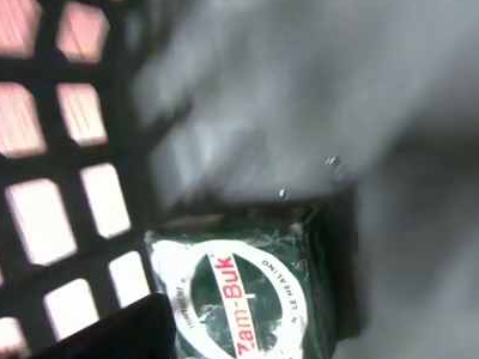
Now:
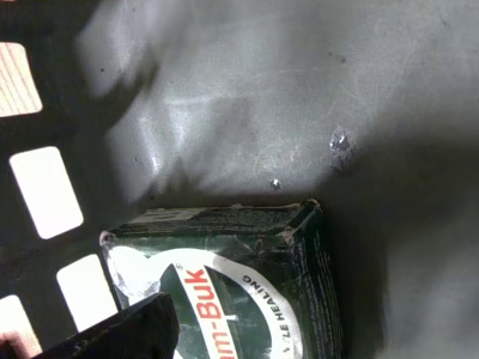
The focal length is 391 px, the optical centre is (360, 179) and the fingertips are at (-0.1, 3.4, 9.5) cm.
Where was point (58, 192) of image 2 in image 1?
[113, 199]
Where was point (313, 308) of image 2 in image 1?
[315, 286]
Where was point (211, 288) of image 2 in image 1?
[236, 272]
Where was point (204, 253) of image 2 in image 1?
[233, 242]
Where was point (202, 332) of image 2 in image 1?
[226, 310]
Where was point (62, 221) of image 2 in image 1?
[115, 224]
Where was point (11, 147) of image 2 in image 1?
[82, 164]
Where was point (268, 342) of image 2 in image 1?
[280, 315]
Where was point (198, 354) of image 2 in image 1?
[220, 330]
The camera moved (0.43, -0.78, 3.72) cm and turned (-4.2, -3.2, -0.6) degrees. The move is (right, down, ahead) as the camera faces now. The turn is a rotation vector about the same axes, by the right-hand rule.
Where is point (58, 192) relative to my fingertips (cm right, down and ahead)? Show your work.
Match in image 1: (113, 199)
Lens distortion: small
Corrected for the turn = (113, 199) rotated by (4.2, 3.2, 0.6) degrees = (143, 168)
Disparity in x = 143 - 58 = 85 px
Pixels from centre = 143 - 360 = -217 px
Depth = (focal length * move right - pixels from centre * move ahead) / disparity = (391 * 0.43 - (-217) * 3.72) / 85 = (168.13 - (-807.24)) / 85 = 975.37 / 85 = 11.5 cm
Right of the camera = (x - centre x) * depth / focal length = (58 - 360) * 11.5 / 391 = -8.9 cm
Down from the camera = (y - centre y) * depth / focal length = (192 - 179) * 11.5 / 391 = 0.4 cm
From the fingertips = (right, down, depth) - fingertips = (-8.9, 0.4, 11.5) - (-0.1, 3.4, 9.5) = (-8.8, -3.0, 2.0) cm
Between the fingers? no
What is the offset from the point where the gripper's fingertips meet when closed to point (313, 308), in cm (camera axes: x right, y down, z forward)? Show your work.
Match in image 1: (315, 286)
Lens distortion: small
Corrected for the turn = (315, 286) rotated by (4.2, 3.2, 0.6) degrees = (337, 255)
Disparity in y = 255 - 308 = -53 px
Pixels from centre = 255 - 179 = 76 px
Depth = (focal length * move down - pixels from centre * move ahead) / disparity = (391 * (-0.78) - 76 * 3.72) / (-53) = (-304.98 - 282.72) / (-53) = -587.7 / (-53) = 11.1 cm
Right of the camera = (x - centre x) * depth / focal length = (313 - 360) * 11.1 / 391 = -1.3 cm
Down from the camera = (y - centre y) * depth / focal length = (308 - 179) * 11.1 / 391 = 3.7 cm
From the fingertips = (right, down, depth) - fingertips = (-1.3, 3.7, 11.1) - (-0.1, 3.4, 9.5) = (-1.2, 0.3, 1.6) cm
Between the fingers? maybe
